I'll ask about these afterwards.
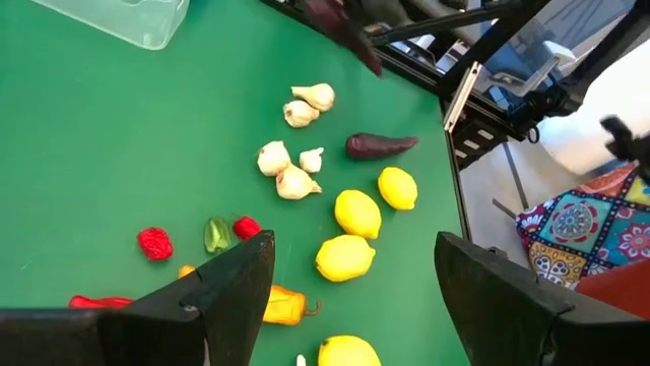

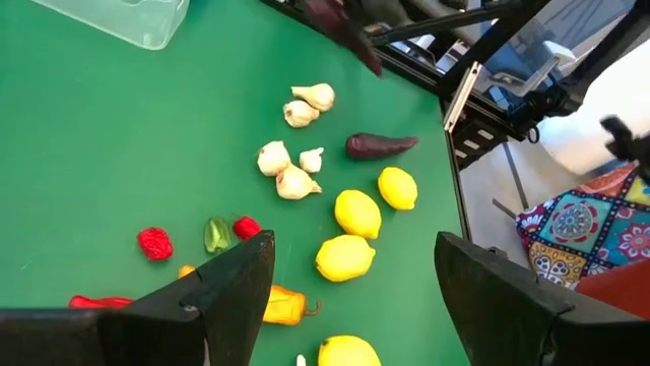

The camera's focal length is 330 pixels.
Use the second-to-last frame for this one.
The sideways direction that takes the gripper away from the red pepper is right.
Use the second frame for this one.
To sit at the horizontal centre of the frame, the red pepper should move right.
